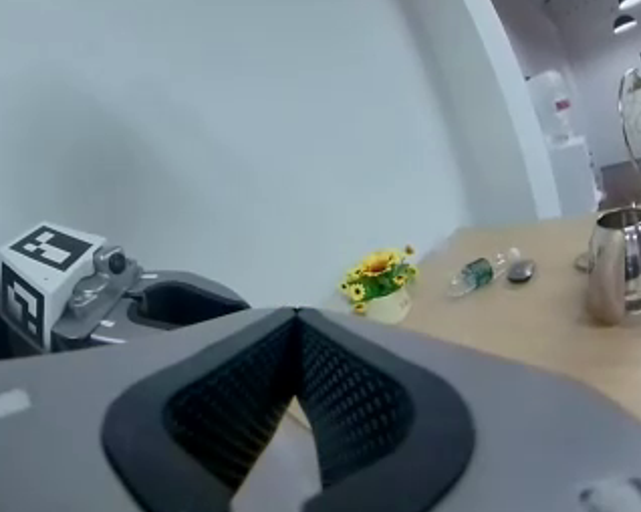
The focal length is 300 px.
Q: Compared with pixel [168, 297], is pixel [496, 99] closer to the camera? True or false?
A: false
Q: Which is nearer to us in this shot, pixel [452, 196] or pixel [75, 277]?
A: pixel [75, 277]
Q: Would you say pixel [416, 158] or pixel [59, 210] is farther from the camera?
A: pixel [416, 158]
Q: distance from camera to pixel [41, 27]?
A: about 37.7 centimeters
